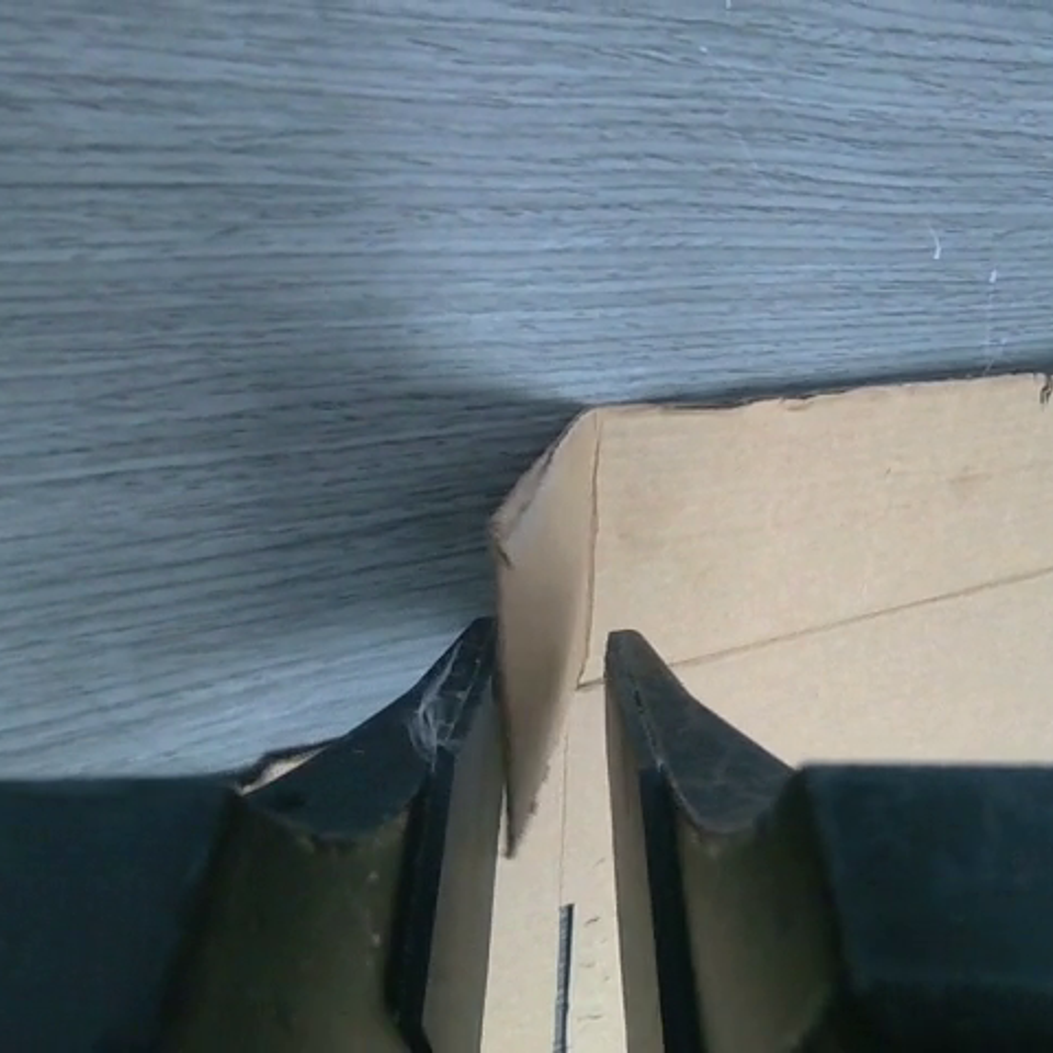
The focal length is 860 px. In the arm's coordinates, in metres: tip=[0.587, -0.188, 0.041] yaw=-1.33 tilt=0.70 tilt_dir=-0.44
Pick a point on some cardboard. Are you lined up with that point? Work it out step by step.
Cardboard: at (990, 569)
Spot straight below the gripper: (547, 627)
Gap right in the picture ≈ 0.147 m
Gap up in the picture ≈ -0.023 m (measured in the arm's xy plane; from this camera angle, the point appears above the landing spot)
Picture right, in the arm's axes = (cos(yaw), sin(yaw)) = (cos(-1.33), sin(-1.33)) = (0.238, -0.971)
Picture up, in the arm's axes = (-sin(yaw), cos(yaw)) = (0.971, 0.238)
Move = gap right × picture right + gap up × picture up = 0.147 × (0.238, -0.971) + (-0.023) × (0.971, 0.238) = (0.013, -0.148) m
New position = tip + move = (0.587, -0.188) + (0.013, -0.148) = (0.600, -0.336) m
Length of the move = √(0.013² + (-0.148)²) = 0.149 m
Lined up (within 0.02 m)? 0.149 ≥ 0.02, so no
